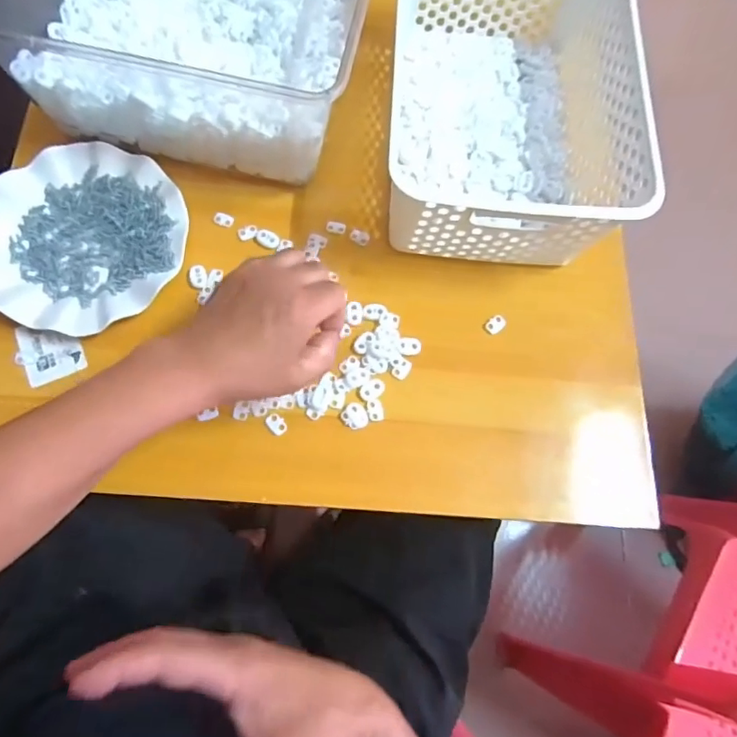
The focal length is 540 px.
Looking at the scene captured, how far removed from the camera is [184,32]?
20.17 inches

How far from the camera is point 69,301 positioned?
0.447 metres

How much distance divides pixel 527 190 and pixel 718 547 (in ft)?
1.545

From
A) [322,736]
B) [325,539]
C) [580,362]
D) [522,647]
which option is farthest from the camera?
[522,647]

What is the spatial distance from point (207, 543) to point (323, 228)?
0.303 m

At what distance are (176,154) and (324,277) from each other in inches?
8.63

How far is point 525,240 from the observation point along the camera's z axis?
464mm

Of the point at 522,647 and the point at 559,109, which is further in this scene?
the point at 522,647

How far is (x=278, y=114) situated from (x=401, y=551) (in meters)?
0.384

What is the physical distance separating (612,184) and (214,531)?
1.474 feet

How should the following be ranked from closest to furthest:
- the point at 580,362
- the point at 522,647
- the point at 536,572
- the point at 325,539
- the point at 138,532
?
the point at 138,532 < the point at 325,539 < the point at 580,362 < the point at 522,647 < the point at 536,572

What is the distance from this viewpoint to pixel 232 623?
441 mm

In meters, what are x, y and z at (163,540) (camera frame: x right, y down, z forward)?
(-0.173, 0.143, 0.436)

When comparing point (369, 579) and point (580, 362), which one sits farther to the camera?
point (580, 362)

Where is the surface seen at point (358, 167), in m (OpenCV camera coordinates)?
(-0.013, -0.202, 0.535)

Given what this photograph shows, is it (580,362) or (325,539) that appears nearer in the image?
(325,539)

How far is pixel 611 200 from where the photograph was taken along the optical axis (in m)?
0.473

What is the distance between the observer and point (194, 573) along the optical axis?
1.437ft

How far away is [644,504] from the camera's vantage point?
469 millimetres

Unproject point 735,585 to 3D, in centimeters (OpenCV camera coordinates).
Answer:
(41.3, 24.6, 65.3)

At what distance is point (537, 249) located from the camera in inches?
18.73

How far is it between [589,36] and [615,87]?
4.12 inches

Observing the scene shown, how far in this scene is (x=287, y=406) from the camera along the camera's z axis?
0.452m
